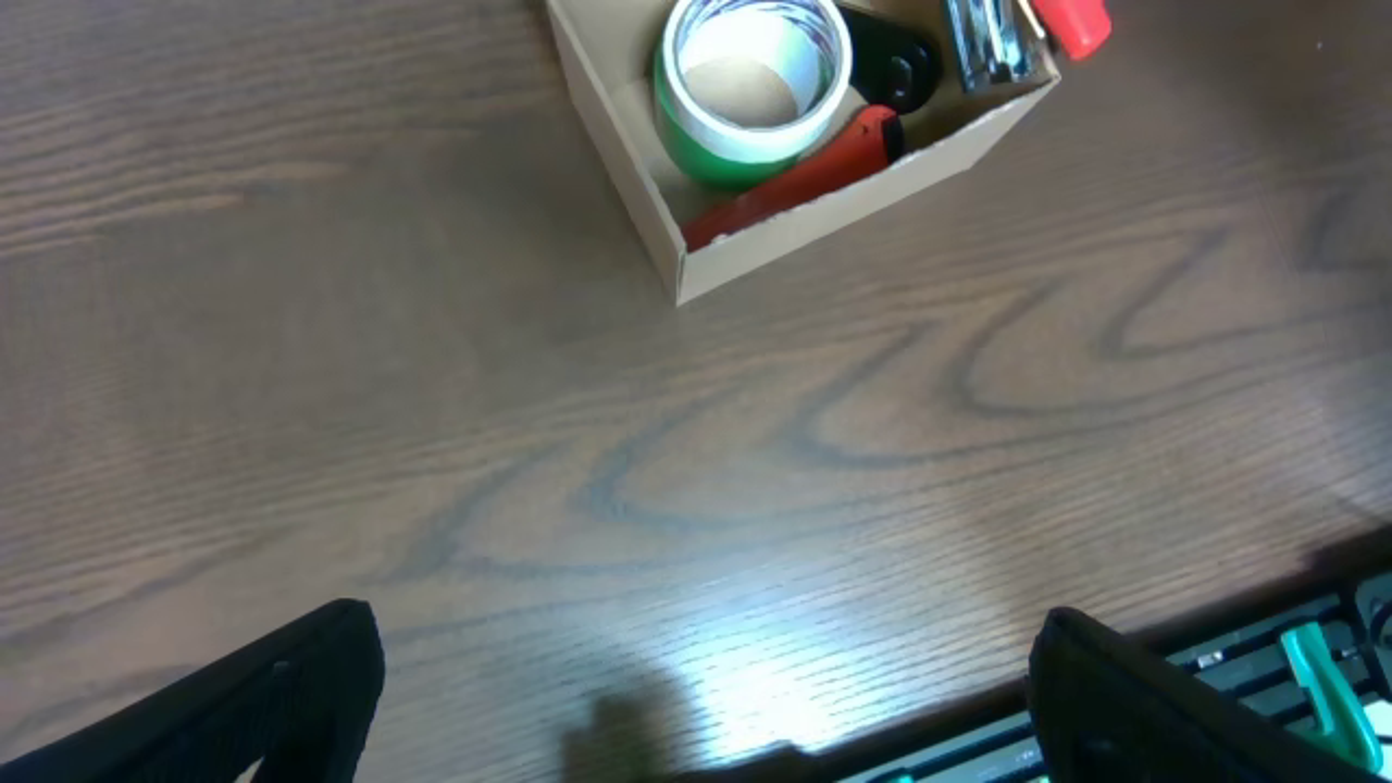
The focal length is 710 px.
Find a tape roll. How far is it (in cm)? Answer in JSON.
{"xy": [786, 33], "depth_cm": 35.7}
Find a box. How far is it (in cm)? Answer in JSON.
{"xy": [605, 31], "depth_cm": 36.8}
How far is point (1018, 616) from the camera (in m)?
0.383
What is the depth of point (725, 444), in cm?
38.5
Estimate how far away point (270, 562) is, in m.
0.366
